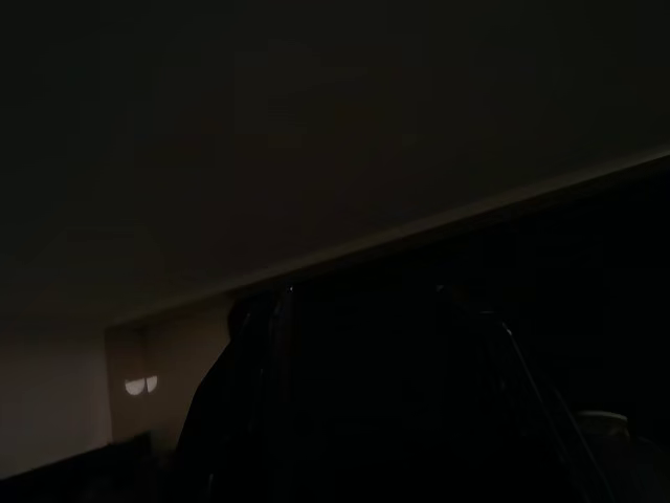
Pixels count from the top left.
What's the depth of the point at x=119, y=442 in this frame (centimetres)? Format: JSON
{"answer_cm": 68.3}
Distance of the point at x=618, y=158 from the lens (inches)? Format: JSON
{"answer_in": 18.4}
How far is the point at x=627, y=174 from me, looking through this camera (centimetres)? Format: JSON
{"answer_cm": 50.9}
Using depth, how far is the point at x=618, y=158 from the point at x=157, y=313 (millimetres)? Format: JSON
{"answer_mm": 657}
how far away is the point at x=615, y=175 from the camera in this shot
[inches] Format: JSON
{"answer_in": 19.8}
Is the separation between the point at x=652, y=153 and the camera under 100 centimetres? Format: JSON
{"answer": true}
